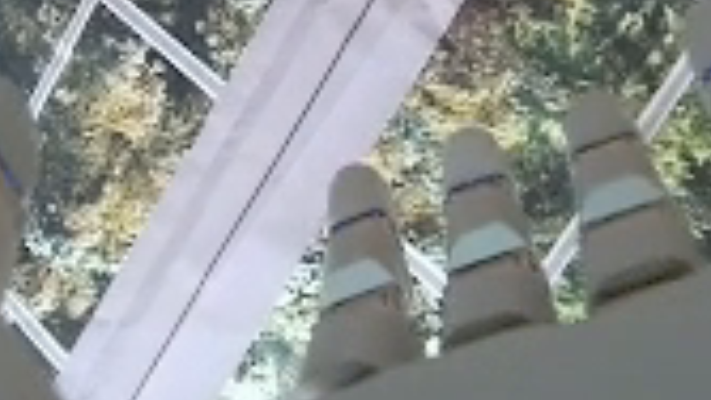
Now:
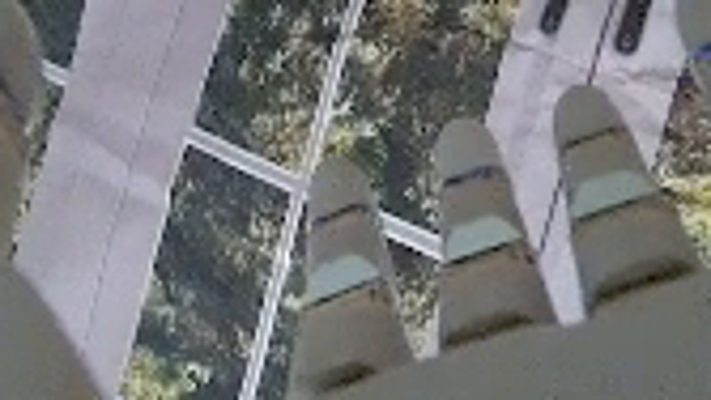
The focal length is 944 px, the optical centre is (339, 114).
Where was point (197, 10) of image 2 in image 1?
out of view
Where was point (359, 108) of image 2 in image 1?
out of view
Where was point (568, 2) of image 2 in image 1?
out of view
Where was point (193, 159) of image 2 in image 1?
out of view
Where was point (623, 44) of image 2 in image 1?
out of view
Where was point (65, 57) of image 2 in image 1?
out of view
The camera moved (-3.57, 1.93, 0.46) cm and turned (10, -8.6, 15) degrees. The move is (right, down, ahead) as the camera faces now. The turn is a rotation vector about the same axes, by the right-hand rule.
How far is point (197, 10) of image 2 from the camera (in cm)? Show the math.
Match in image 1: out of view, so can't triangulate
Depth: about 69.7 cm
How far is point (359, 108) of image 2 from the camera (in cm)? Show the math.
Match in image 1: out of view, so can't triangulate
Depth: about 60.8 cm
